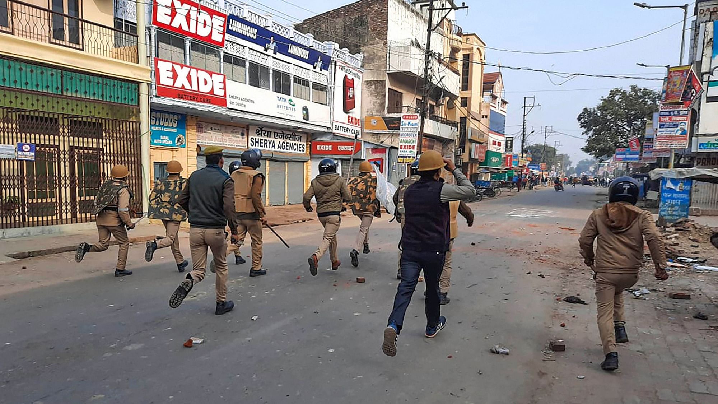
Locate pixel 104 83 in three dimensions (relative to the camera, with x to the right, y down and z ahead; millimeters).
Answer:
(-6703, -3127, 12047)

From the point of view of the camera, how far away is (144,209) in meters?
13.3

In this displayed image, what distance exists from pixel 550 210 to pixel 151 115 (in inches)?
697

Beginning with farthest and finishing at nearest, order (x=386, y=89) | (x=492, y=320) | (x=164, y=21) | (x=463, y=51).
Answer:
1. (x=463, y=51)
2. (x=386, y=89)
3. (x=164, y=21)
4. (x=492, y=320)

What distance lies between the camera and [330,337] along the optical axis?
175 inches

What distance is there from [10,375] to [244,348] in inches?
69.1

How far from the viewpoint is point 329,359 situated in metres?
3.94

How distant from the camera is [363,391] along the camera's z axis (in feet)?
11.1

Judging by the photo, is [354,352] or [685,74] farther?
[685,74]

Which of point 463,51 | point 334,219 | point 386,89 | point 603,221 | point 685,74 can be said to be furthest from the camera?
point 463,51

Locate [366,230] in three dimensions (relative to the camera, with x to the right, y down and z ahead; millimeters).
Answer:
(123, 506, 8062)

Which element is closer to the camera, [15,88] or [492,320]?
[492,320]

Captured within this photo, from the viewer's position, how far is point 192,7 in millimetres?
14945

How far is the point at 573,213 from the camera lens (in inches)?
828

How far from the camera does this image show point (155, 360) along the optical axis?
383 cm

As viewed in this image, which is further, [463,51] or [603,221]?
[463,51]

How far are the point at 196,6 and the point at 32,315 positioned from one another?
12708 mm

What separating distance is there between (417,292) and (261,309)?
6.98ft

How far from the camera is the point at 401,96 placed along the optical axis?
29.2 meters

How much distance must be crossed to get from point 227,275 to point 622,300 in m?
4.42

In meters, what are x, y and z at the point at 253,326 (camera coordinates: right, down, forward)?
(-1.08, 1.29, 4.72)

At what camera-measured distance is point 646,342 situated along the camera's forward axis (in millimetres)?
4504

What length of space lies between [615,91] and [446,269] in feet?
131
